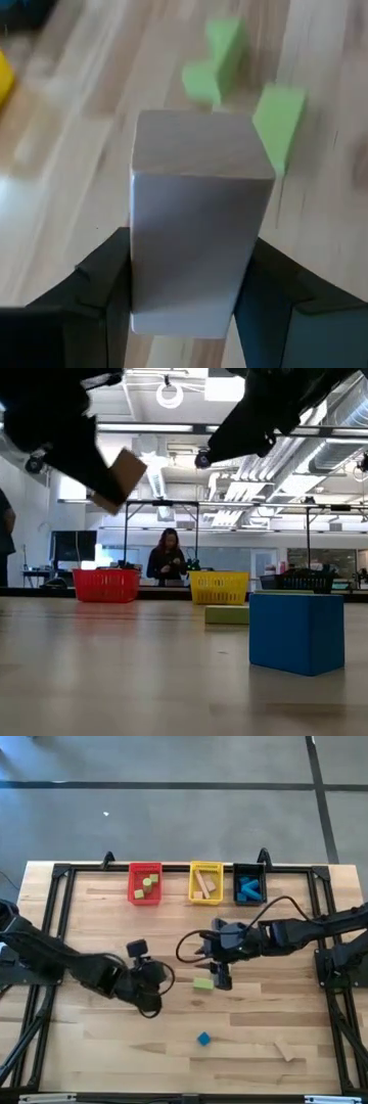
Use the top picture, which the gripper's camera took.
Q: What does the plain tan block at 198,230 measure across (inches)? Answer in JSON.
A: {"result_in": 1.1}
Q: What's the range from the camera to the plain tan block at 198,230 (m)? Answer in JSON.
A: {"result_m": 0.075}
